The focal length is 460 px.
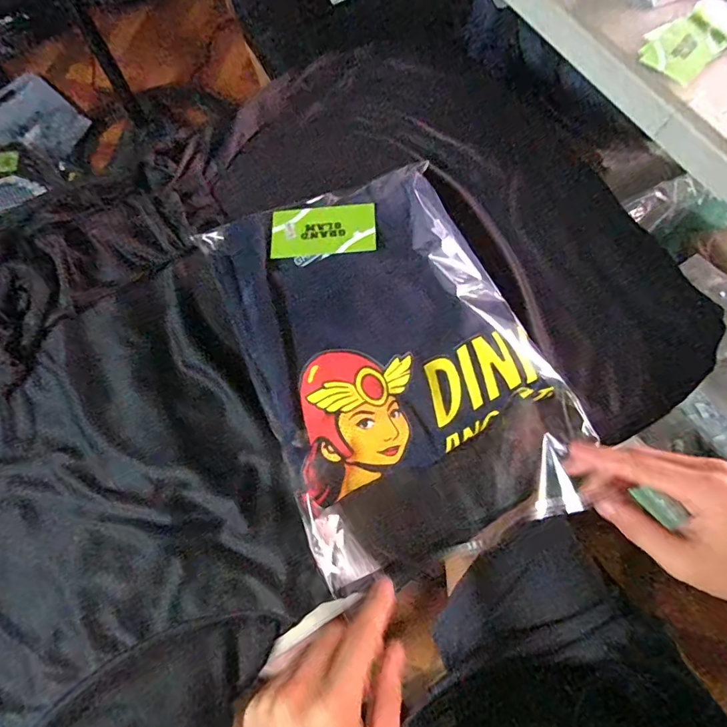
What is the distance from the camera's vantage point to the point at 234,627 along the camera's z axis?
1.137ft

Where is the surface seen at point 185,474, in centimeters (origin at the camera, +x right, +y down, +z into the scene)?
(-13.8, 8.6, 35.9)

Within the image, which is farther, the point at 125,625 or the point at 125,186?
the point at 125,186

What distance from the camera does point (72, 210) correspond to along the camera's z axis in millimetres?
444

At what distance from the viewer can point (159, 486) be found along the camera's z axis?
35.5 cm

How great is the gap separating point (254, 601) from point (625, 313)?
0.415 m

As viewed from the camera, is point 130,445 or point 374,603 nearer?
point 374,603

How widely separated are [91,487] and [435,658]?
365mm

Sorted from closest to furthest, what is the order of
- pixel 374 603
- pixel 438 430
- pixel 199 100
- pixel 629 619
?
pixel 374 603 < pixel 438 430 < pixel 629 619 < pixel 199 100

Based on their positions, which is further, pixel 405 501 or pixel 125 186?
pixel 125 186

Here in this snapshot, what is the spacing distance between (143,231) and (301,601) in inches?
14.10

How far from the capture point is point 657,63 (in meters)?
0.432

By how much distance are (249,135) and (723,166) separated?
1.503 ft

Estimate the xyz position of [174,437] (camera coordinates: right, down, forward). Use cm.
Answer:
(-15.3, 6.0, 37.3)

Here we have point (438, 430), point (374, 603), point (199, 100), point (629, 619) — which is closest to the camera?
point (374, 603)

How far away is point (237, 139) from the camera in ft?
1.598

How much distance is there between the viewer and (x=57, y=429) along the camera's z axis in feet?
1.259

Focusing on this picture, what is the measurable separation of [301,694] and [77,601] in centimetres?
18.6

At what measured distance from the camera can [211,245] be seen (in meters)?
0.412

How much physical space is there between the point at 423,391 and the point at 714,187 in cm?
35.1

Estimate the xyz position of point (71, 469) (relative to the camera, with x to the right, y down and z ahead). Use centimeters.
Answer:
(-23.5, 8.6, 37.1)

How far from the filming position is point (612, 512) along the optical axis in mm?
348

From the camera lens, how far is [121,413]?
1.256 feet
